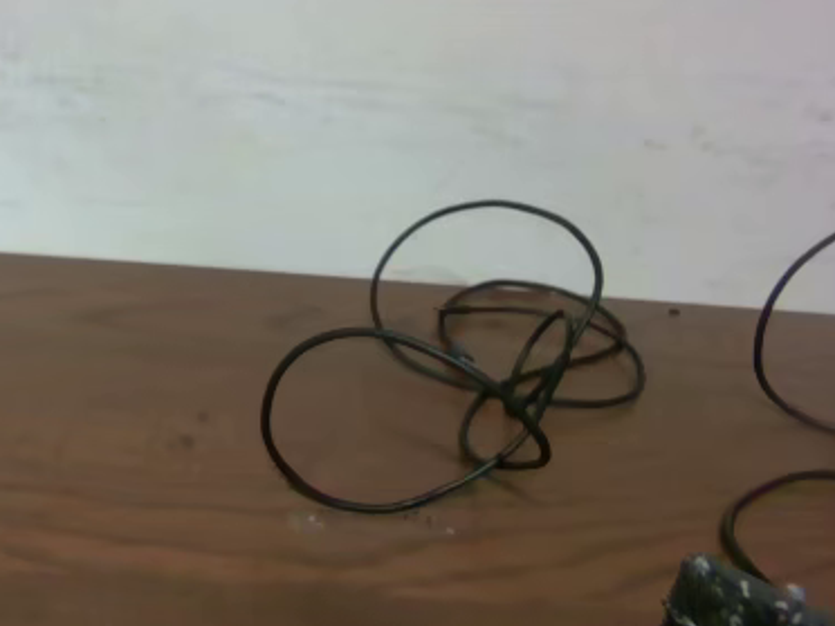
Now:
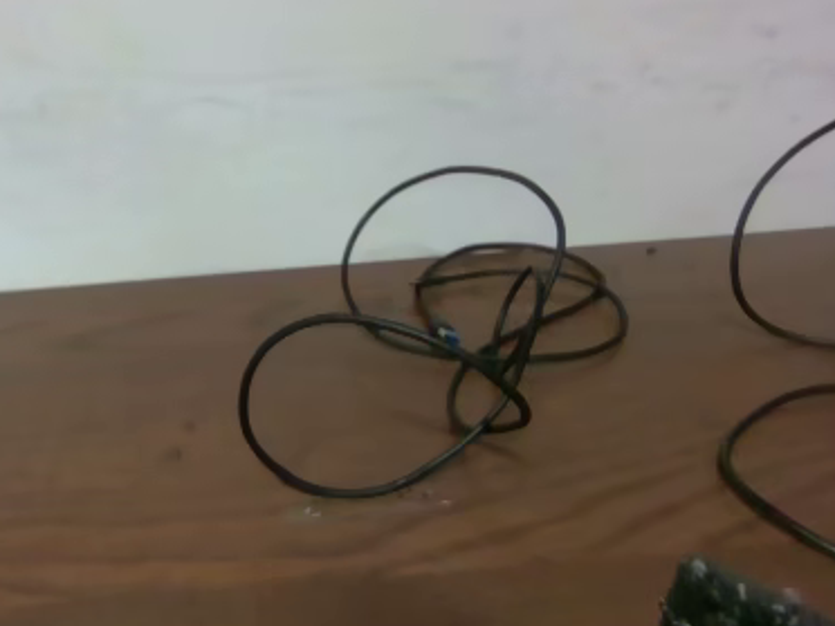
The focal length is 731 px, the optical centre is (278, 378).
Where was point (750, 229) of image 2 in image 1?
[778, 307]
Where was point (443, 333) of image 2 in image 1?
[466, 362]
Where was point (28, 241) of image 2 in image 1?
[62, 208]
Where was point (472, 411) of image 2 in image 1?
[484, 444]
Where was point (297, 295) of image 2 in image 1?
[321, 303]
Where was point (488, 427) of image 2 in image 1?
[501, 462]
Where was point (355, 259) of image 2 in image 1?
[385, 276]
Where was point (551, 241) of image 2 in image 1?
[583, 288]
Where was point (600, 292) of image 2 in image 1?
[620, 345]
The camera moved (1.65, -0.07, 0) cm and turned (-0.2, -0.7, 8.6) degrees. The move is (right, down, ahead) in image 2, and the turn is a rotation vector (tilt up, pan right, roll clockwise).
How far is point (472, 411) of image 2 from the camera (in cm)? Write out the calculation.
Same point in image 1: (484, 444)
Lens distortion: small
Corrected for the turn = (484, 444) rotated by (0.2, 0.7, -8.6) degrees = (501, 409)
Disparity in x = 501 - 472 = 29 px
Pixels from centre = 501 - 278 = 223 px
Depth = (focal length * move right - pixels from centre * move ahead) / disparity = (731 * 1.65 - 223 * 0) / 29 = (1206.15 - 0) / 29 = 1206.15 / 29 = 41.6 cm
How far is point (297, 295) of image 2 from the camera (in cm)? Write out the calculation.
Same point in image 1: (321, 303)
Lens distortion: small
Corrected for the turn = (321, 303) rotated by (0.2, 0.7, -8.6) degrees = (318, 294)
Disparity in x = 318 - 297 = 21 px
Pixels from centre = 318 - 278 = 40 px
Depth = (focal length * move right - pixels from centre * move ahead) / disparity = (731 * 1.65 - 40 * 0) / 21 = (1206.15 - 0) / 21 = 1206.15 / 21 = 57.4 cm
